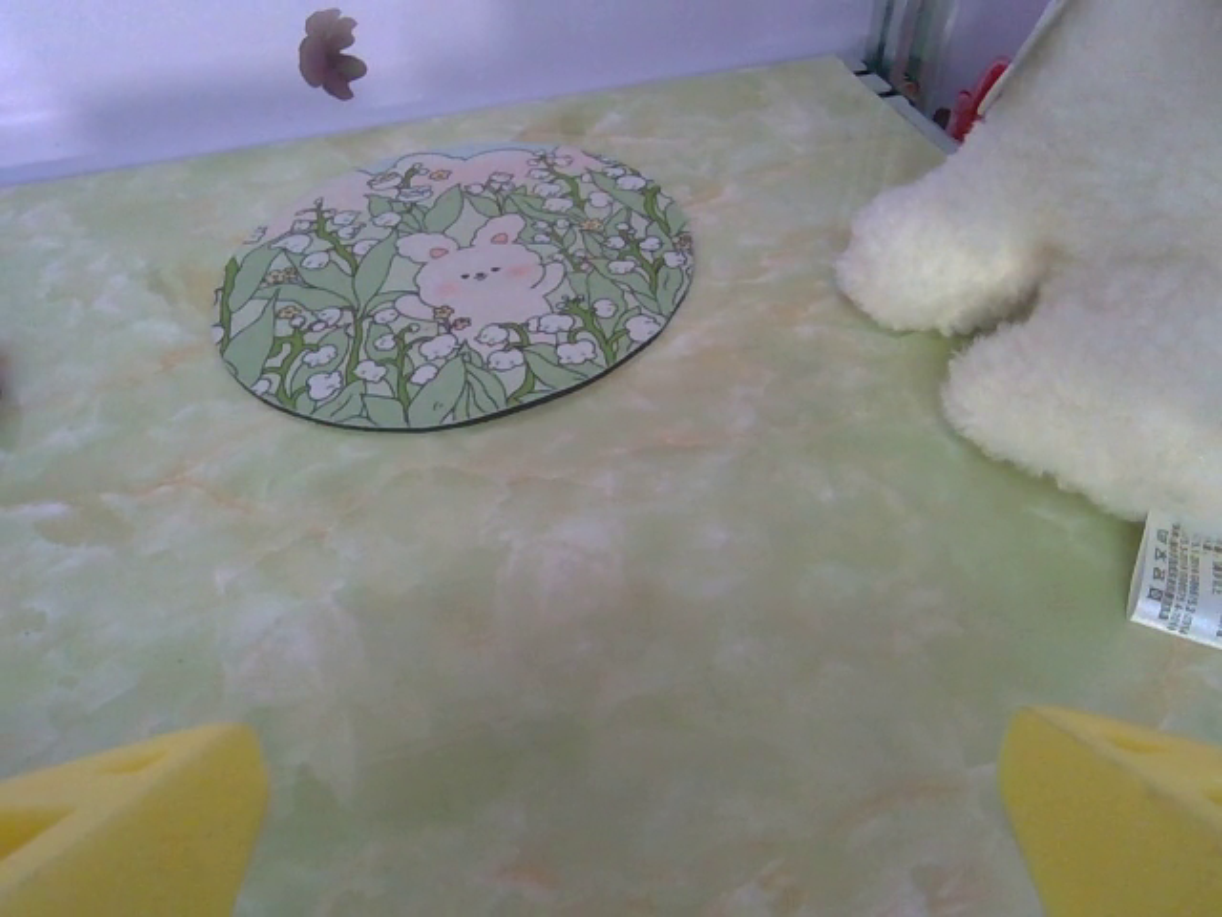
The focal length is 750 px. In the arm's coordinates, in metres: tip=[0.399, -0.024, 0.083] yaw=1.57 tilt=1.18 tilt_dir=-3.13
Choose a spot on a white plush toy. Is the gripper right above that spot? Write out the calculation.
White plush toy: at (1089, 287)
Going straight down, the gripper lands at: (648, 893)
Error right in the picture ~ 0.115 m
Error up in the picture ~ 0.116 m
Picture right, in the arm's axes = (cos(yaw), sin(yaw)) = (cos(1.57), sin(1.57)) = (0.001, 1.000)
Picture up, in the arm's axes = (-sin(yaw), cos(yaw)) = (-1.000, 0.001)
Move = error right * picture right + error up * picture up = 0.115 * (0.001, 1.000) + 0.116 * (-1.000, 0.001) = (-0.116, 0.115) m
New position = tip + move = (0.399, -0.024) + (-0.116, 0.115) = (0.283, 0.091) m
Distance to move = sqrt((-0.116)**2 + 0.115**2) = 0.163 m
Lined up (within 0.02 m)? 0.163 >= 0.02, so no
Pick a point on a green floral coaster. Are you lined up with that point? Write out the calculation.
Green floral coaster: at (461, 287)
Going straight down, the gripper lands at: (648, 893)
Error right in the picture ~ -0.060 m
Error up in the picture ~ 0.198 m
Picture right, in the arm's axes = (cos(yaw), sin(yaw)) = (cos(1.57), sin(1.57)) = (0.001, 1.000)
Picture up, in the arm's axes = (-sin(yaw), cos(yaw)) = (-1.000, 0.001)
Move = error right * picture right + error up * picture up = -0.060 * (0.001, 1.000) + 0.198 * (-1.000, 0.001) = (-0.198, -0.060) m
New position = tip + move = (0.399, -0.024) + (-0.198, -0.060) = (0.201, -0.084) m
Distance to move = sqrt((-0.198)**2 + (-0.060)**2) = 0.207 m
Lined up (within 0.02 m)? 0.207 >= 0.02, so no
